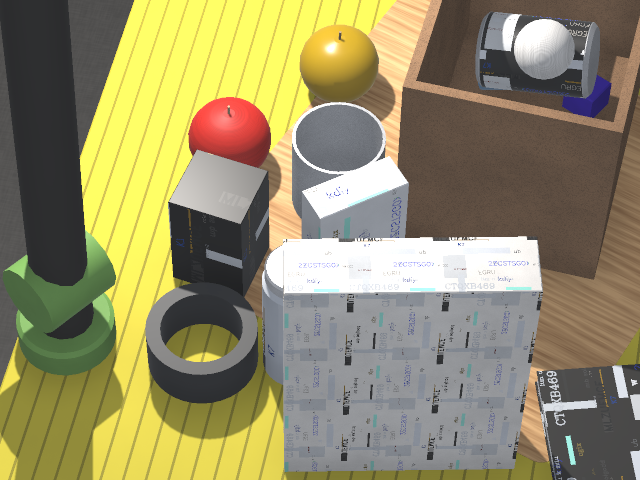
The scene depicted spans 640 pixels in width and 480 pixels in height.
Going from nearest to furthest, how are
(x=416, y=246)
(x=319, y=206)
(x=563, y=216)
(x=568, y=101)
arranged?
(x=416, y=246), (x=319, y=206), (x=563, y=216), (x=568, y=101)

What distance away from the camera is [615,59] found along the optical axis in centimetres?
221.7

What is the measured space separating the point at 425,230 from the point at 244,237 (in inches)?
7.78

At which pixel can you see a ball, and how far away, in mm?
(544, 49), 1974 mm

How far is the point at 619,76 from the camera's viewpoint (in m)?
2.203

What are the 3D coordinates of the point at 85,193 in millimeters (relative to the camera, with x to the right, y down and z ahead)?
(-233, -46, 2106)

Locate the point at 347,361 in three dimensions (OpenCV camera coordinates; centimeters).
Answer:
(2.3, 10.1, 177.4)

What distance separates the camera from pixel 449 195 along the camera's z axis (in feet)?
6.581

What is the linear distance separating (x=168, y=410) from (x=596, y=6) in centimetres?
61.9

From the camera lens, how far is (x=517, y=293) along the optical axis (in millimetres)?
1701

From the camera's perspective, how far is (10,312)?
2.803m

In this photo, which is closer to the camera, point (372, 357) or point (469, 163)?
point (372, 357)

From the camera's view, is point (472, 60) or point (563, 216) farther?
point (472, 60)

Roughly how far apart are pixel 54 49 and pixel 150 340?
1.291ft

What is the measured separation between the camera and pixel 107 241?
2.070 meters

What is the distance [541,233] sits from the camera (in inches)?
79.29

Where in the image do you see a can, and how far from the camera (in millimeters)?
(507, 70), 2045 millimeters

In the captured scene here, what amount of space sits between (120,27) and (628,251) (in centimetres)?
124.4

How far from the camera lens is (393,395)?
181.7 cm
